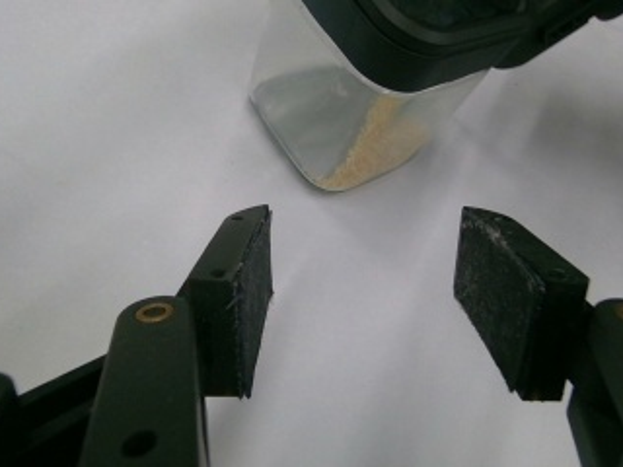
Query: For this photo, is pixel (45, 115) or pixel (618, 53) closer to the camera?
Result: Pixel (45, 115), I think.
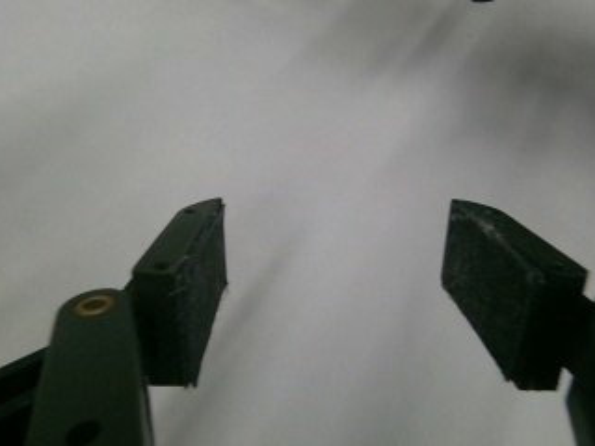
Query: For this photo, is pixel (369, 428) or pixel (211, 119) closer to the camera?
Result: Pixel (369, 428), I think.
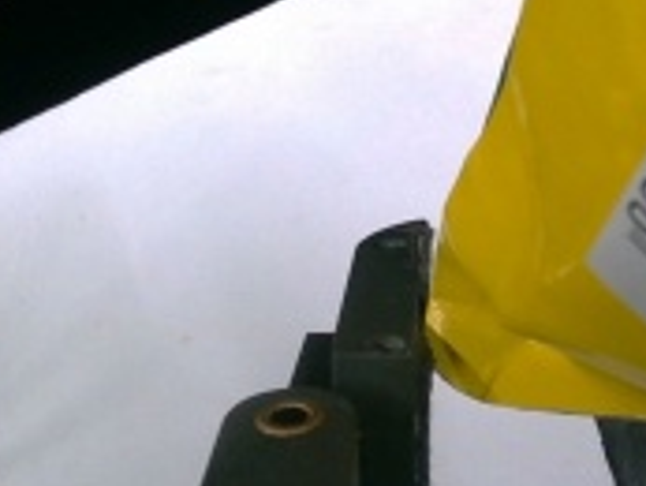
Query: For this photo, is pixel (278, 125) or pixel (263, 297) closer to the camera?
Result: Pixel (263, 297), I think.
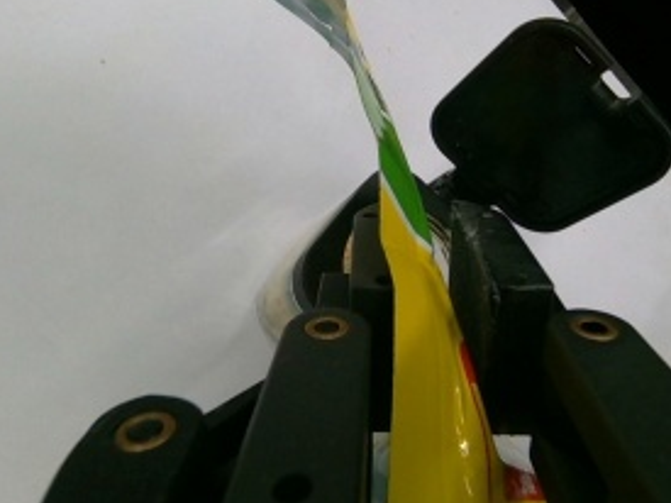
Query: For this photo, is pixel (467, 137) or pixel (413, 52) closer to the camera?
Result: Pixel (467, 137), I think.
